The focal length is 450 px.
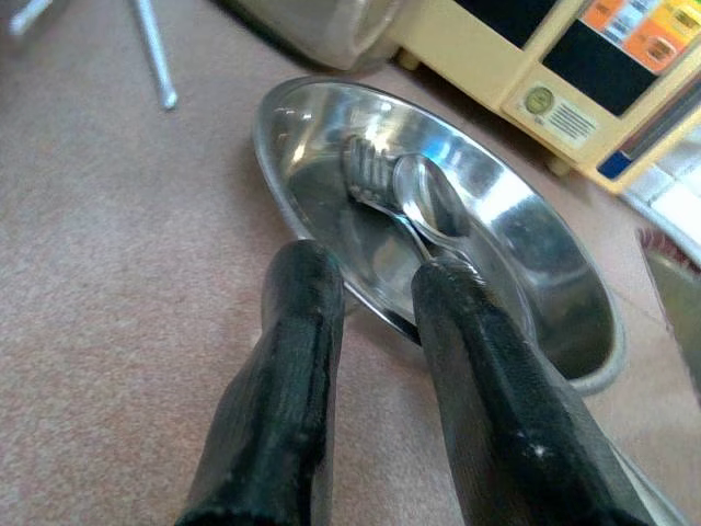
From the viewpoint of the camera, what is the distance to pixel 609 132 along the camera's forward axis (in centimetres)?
31.6

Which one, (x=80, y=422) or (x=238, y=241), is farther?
(x=238, y=241)

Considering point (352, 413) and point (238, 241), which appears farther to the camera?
point (238, 241)

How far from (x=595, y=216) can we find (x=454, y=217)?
21.3 cm

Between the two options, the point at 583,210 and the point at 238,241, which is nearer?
the point at 238,241

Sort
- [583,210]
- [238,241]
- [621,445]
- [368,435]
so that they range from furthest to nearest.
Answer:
[583,210]
[621,445]
[238,241]
[368,435]

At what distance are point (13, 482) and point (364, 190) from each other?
15.4cm

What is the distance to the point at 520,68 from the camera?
0.31 meters

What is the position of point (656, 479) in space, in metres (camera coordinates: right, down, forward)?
(0.120, 0.086, 0.173)

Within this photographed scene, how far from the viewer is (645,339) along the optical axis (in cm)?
25.8

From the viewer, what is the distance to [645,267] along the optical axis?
1.139 ft

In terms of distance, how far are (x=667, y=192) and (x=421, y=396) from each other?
1.584 feet

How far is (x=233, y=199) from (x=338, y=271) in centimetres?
7.5

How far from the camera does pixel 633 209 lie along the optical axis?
43.7cm

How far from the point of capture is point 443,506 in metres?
0.12

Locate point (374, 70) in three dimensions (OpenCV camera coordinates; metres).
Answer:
(0.015, -0.138, 0.316)

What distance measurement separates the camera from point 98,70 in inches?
6.62

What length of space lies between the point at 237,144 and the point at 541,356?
0.15 m

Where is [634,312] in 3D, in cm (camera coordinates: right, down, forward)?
(17.8, 3.2, 27.6)

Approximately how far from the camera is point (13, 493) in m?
0.08

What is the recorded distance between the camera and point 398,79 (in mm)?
332

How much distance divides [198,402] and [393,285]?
0.10 meters

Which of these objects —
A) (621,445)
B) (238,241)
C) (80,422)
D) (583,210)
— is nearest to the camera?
(80,422)
